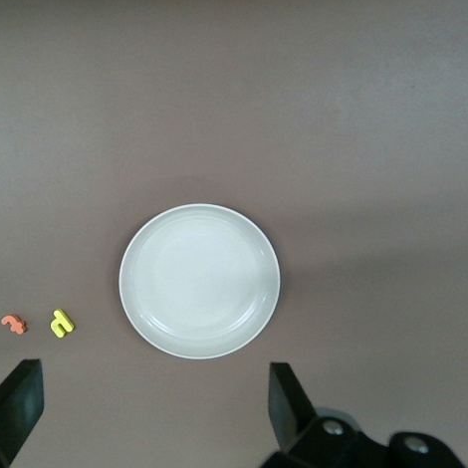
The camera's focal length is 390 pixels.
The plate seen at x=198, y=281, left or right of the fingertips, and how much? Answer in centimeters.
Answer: right 3.2 centimeters
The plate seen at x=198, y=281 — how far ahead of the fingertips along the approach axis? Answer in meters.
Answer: 0.327 meters
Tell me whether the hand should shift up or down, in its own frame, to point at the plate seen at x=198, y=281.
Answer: down
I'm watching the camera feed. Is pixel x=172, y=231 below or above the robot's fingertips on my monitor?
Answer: above
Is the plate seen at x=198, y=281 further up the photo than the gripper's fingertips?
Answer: yes
